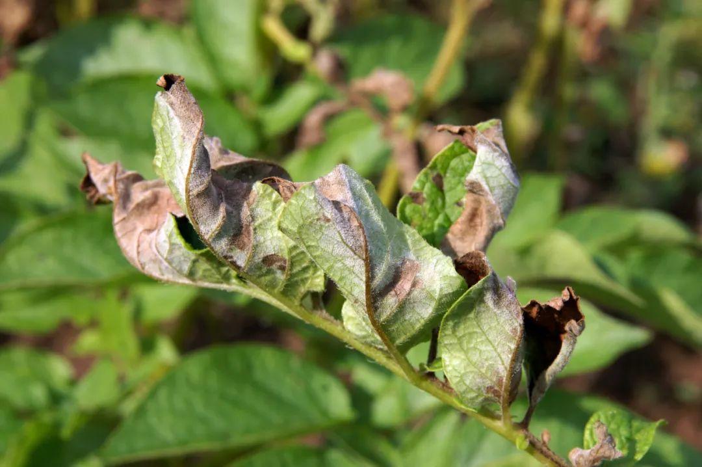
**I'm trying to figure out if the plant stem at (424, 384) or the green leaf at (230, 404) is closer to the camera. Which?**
It looks like the plant stem is nearer.

